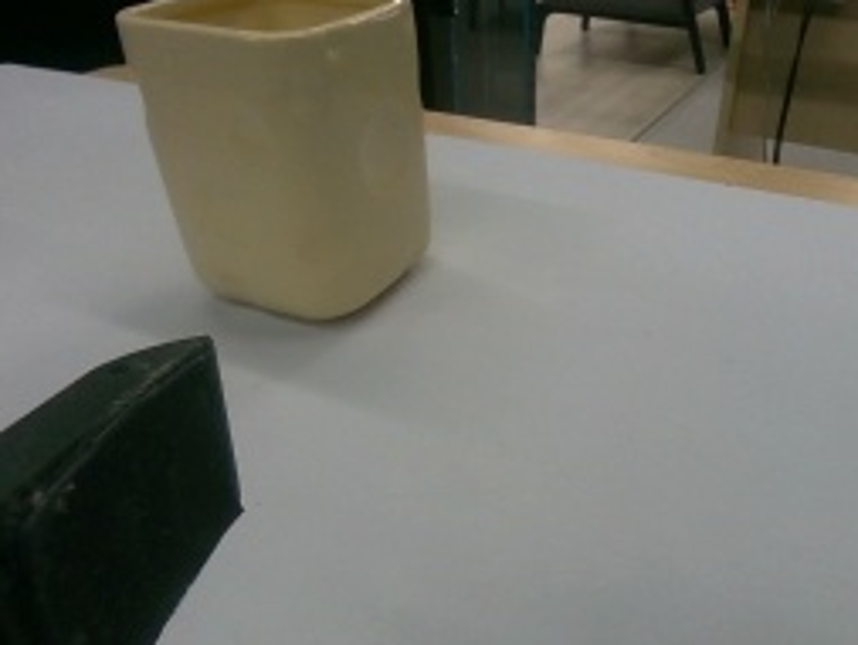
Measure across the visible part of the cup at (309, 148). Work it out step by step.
Real size ≈ 9.9 cm
Endpoints: (158, 164), (421, 137)
Size in pixels = √((421 - 158)² + (164 - 137)²) = 264 px
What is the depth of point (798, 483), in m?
0.228
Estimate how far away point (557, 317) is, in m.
0.310
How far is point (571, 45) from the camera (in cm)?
373.0
